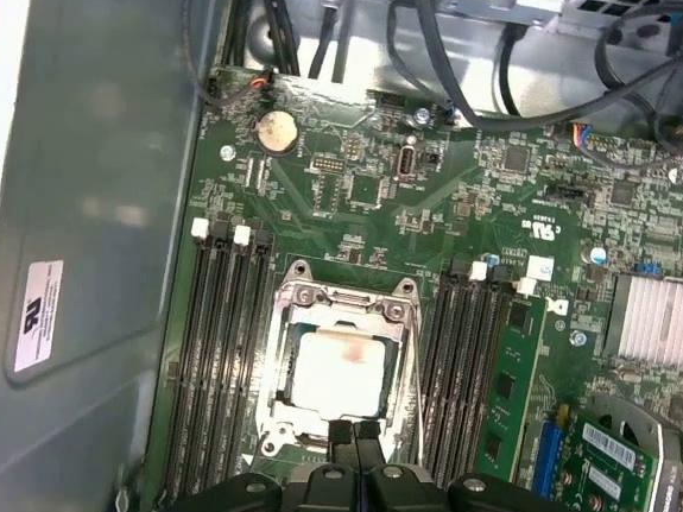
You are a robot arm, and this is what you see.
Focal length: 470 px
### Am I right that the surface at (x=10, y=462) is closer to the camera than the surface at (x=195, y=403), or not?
Yes.

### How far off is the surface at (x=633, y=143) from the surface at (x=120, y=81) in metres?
Estimated: 0.243 metres.

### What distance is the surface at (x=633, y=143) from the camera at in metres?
0.247 metres, roughly.

